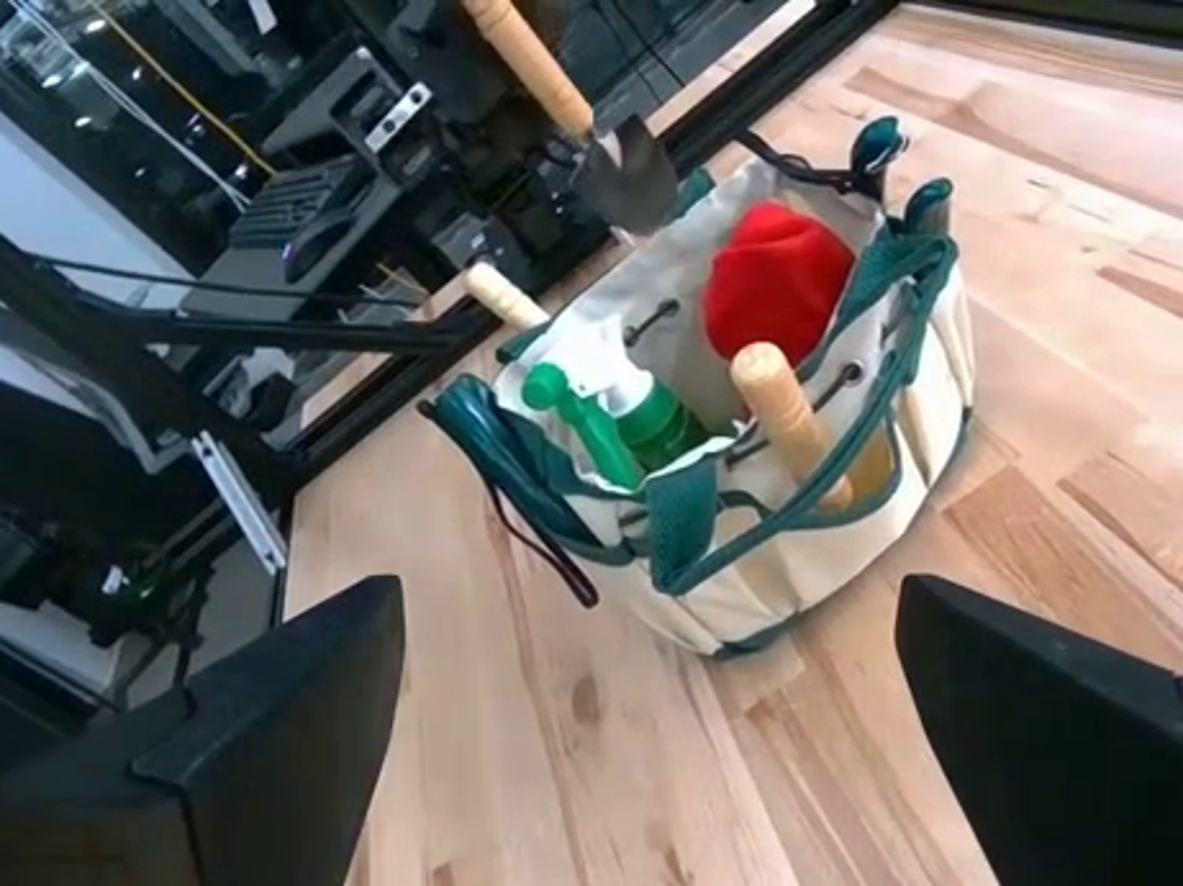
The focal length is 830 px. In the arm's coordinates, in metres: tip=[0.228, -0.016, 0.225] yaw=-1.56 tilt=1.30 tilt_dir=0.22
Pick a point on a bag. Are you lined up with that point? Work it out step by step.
Bag: pixel (712, 550)
Spot straight below the gripper: below the image
Gap right in the image ≈ -0.054 m
Gap up in the image ≈ 0.138 m
Image right, in the arm's axes = (cos(yaw), sin(yaw)) = (cos(-1.56), sin(-1.56)) = (0.011, -1.000)
Image up, in the arm's axes = (-sin(yaw), cos(yaw)) = (1.000, 0.011)
Move = gap right × image right + gap up × image up = -0.054 × (0.011, -1.000) + 0.138 × (1.000, 0.011) = (0.137, 0.056) m
New position = tip + move = (0.228, -0.016) + (0.137, 0.056) = (0.365, 0.040) m
Length of the move = √(0.137² + 0.056²) = 0.148 m
Lined up (within 0.02 m)? 0.148 ≥ 0.02, so no
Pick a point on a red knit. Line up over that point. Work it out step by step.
Red knit: pixel (781, 270)
Spot straight below the gripper: below the image
Gap right in the image ≈ 0.013 m
Gap up in the image ≈ 0.203 m
Image right, in the arm's axes = (cos(yaw), sin(yaw)) = (cos(-1.56), sin(-1.56)) = (0.011, -1.000)
Image up, in the arm's axes = (-sin(yaw), cos(yaw)) = (1.000, 0.011)
Move = gap right × image right + gap up × image up = 0.013 × (0.011, -1.000) + 0.203 × (1.000, 0.011) = (0.203, -0.011) m
New position = tip + move = (0.228, -0.016) + (0.203, -0.011) = (0.431, -0.027) m
Length of the move = √(0.203² + (-0.011)²) = 0.203 m
Lined up before the move (within 0.02 m)? 0.203 ≥ 0.02, so no
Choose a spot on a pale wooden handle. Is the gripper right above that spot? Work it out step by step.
Pale wooden handle: pixel (488, 283)
Spot straight below the gripper: below the image
Gap right in the image ≈ -0.115 m
Gap up in the image ≈ 0.295 m
Image right, in the arm's axes = (cos(yaw), sin(yaw)) = (cos(-1.56), sin(-1.56)) = (0.011, -1.000)
Image up, in the arm's axes = (-sin(yaw), cos(yaw)) = (1.000, 0.011)
Move = gap right × image right + gap up × image up = -0.115 × (0.011, -1.000) + 0.295 × (1.000, 0.011) = (0.294, 0.118) m
New position = tip + move = (0.228, -0.016) + (0.294, 0.118) = (0.522, 0.102) m
Length of the move = √(0.294² + 0.118²) = 0.317 m
Lined up (within 0.02 m)? 0.317 ≥ 0.02, so no
